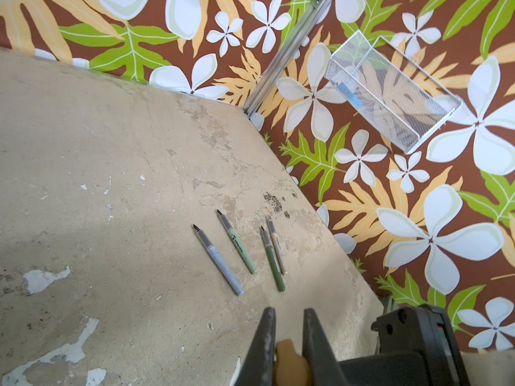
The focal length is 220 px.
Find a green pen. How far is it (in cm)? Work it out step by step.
Position in the image: (229, 228)
Opposite edges: (218, 209), (256, 273)
Apparent span = sqrt((256 - 218)^2 + (273 - 209)^2) = 74 px
True span: about 12.1 cm
Distance = focal length * true span / apparent span = 220 * 12.1 / 74 = 36.0 cm
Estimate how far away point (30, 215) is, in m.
0.227
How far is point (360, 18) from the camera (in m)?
0.590
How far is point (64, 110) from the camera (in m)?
0.317
